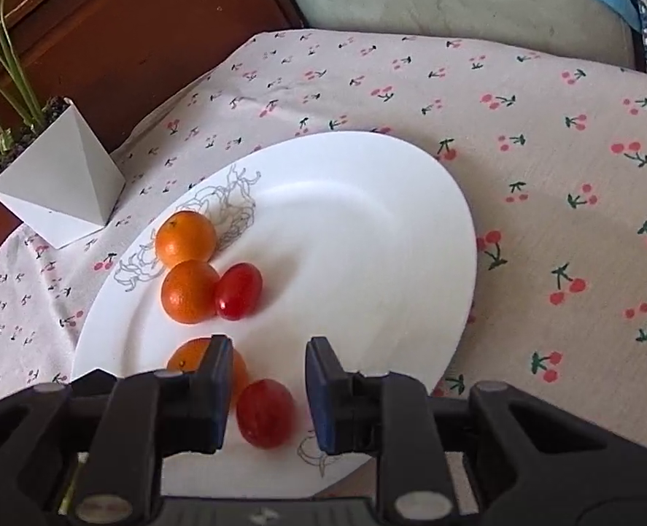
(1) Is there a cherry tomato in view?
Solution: Yes
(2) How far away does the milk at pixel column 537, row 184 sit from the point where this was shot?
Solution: Not in view
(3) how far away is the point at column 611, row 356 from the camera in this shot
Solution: 0.160 m
